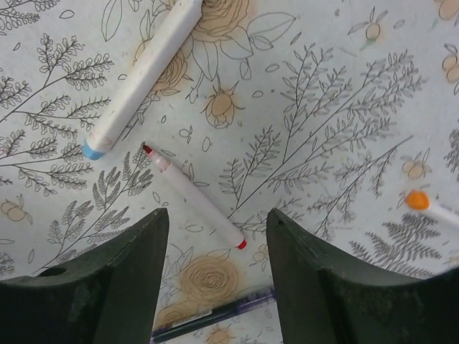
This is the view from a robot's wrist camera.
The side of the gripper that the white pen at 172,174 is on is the left.
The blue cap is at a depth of 6.3 inches.
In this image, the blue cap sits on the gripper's left.
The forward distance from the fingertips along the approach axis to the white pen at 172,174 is 1.2 inches.
